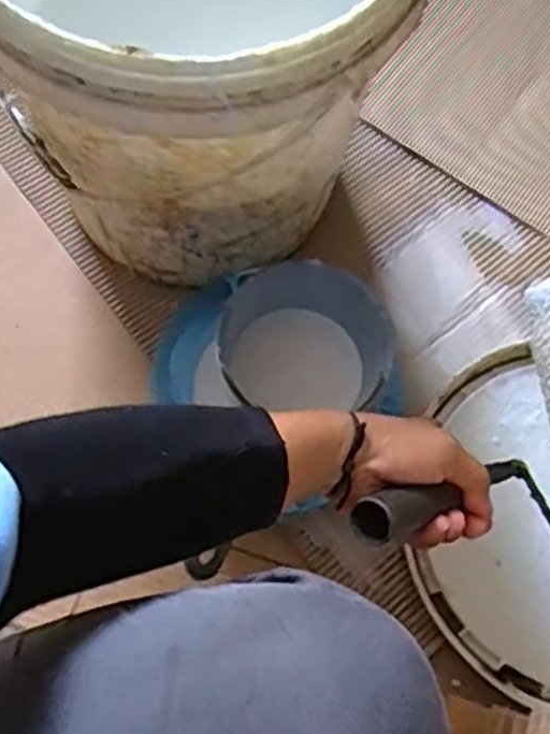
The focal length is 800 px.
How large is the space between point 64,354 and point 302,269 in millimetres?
246

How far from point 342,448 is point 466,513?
0.097 m

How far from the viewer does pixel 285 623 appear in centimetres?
30.5

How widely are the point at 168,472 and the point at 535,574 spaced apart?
17.02 inches

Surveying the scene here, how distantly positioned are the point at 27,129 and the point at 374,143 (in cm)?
34.6

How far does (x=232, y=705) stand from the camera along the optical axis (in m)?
0.283

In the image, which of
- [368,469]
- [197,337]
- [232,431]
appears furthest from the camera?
[197,337]

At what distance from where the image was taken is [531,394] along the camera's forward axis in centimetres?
72.6

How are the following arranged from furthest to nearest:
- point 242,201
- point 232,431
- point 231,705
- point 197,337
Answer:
point 197,337, point 242,201, point 232,431, point 231,705

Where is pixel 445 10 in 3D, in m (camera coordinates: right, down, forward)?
(0.181, -0.379, 0.821)

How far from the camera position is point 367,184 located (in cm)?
77.5

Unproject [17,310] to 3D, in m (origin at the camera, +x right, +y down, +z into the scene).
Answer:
(-0.238, -0.053, 0.730)

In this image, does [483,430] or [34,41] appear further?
[483,430]

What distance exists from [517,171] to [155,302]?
0.386 m

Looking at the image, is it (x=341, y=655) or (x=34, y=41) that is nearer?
(x=341, y=655)

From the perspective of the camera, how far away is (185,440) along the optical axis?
38.5 cm

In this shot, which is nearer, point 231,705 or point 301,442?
point 231,705

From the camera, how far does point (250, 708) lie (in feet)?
0.923

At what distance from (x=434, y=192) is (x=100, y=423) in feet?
1.704

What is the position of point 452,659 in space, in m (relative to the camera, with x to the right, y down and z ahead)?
(0.145, 0.236, 0.673)

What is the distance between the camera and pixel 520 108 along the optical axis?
0.815m

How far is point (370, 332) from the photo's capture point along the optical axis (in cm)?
65.1

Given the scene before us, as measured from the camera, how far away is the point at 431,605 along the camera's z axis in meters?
0.677
